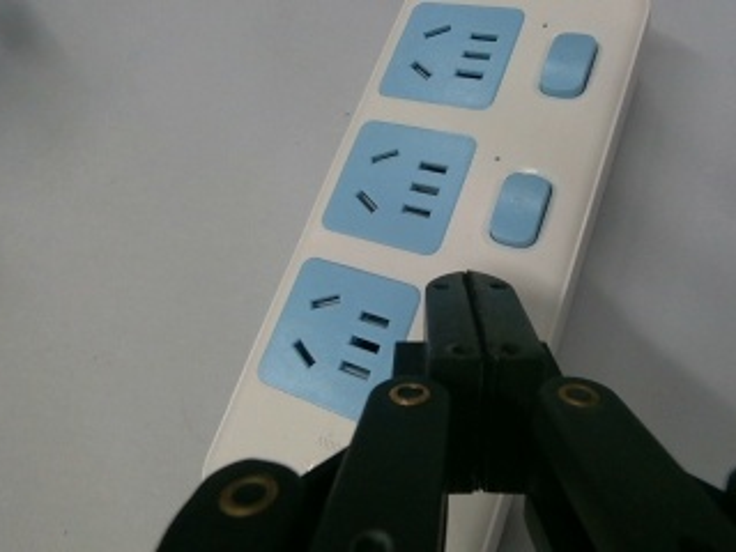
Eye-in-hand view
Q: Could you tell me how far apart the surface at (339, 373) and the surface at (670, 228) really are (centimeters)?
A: 9.6 centimeters
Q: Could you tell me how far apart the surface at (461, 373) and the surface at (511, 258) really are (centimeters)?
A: 4.9 centimeters
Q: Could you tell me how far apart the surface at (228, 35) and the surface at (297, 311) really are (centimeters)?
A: 15.0 centimeters
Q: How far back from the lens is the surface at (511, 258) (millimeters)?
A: 113 millimeters
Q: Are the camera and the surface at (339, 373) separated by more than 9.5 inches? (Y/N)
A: N
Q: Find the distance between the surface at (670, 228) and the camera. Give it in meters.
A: 0.128 meters
